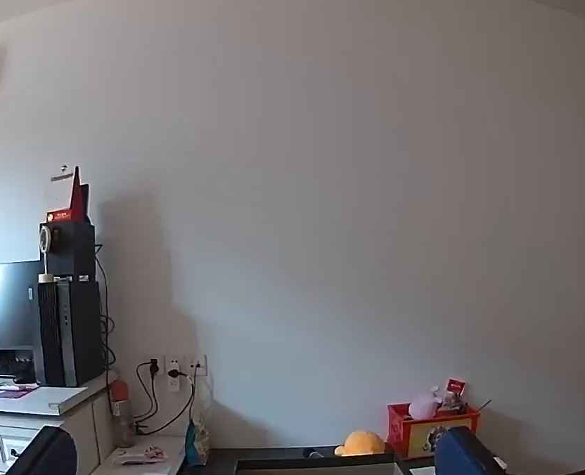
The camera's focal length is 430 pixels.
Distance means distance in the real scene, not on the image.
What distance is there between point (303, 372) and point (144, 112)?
Looks like 1.30 metres.

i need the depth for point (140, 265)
1.68 metres.

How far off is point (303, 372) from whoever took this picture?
Maybe 1.66 metres.

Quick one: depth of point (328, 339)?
Roughly 1.69 metres.

